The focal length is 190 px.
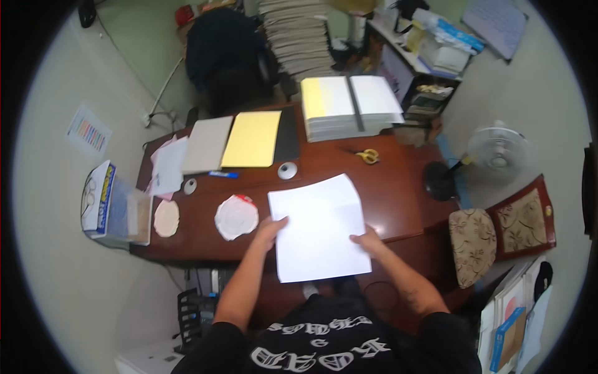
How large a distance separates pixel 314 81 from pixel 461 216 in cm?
107.0

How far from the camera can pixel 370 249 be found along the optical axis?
0.494m

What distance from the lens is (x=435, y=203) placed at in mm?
1329

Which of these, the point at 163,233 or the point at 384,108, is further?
the point at 163,233

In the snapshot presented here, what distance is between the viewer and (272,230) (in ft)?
1.759

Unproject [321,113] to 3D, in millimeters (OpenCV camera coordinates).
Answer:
(57, -257, 598)

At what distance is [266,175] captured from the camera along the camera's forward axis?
723 millimetres

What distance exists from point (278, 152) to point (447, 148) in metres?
1.479

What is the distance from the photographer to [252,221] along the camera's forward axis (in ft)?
2.115

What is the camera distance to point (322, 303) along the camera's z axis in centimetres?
50.0

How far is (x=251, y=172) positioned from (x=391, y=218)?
0.557m

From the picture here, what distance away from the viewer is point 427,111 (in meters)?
1.340

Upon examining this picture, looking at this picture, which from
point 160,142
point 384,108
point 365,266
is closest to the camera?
point 365,266

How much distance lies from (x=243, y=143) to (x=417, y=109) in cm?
148.2

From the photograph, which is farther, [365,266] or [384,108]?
[384,108]

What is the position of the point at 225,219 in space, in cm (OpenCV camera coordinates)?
(-29.0, 10.6, 65.5)

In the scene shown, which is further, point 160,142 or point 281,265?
point 160,142

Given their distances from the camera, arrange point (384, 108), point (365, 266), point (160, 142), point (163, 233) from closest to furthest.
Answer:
point (365, 266) → point (384, 108) → point (163, 233) → point (160, 142)

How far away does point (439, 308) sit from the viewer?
27.2 centimetres

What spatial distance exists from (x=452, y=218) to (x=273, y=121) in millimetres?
1096

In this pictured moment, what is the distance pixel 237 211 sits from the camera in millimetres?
657

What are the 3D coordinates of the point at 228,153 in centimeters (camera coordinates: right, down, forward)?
(-32.2, -15.4, 75.2)

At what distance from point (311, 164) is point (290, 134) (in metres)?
0.169
